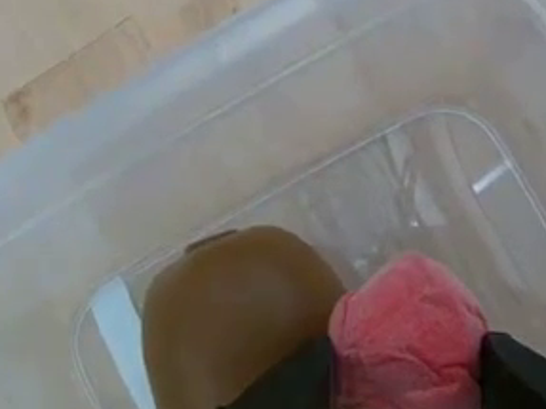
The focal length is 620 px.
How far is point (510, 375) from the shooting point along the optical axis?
0.270 ft

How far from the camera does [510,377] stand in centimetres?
8.2

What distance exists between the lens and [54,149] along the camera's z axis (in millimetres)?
127

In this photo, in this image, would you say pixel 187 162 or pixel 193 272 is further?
pixel 187 162

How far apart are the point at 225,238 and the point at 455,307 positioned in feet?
0.176

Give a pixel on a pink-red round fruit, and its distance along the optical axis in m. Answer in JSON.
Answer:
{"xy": [411, 347], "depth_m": 0.094}

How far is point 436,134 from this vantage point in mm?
158

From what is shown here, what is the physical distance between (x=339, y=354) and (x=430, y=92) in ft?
0.281

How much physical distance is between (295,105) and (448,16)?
46 millimetres

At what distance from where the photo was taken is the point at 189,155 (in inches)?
6.82

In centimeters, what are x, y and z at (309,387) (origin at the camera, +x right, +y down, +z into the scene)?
(0.5, 2.4, 8.0)

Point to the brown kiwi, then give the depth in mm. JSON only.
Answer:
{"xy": [233, 322], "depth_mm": 117}

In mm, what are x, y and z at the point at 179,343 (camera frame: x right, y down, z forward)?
(-18, 27, 122)

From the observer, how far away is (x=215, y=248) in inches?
5.08

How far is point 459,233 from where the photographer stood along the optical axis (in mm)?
154

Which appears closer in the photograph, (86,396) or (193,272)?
(193,272)

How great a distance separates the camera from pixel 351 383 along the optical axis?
0.098 metres

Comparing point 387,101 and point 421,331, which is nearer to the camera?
point 421,331
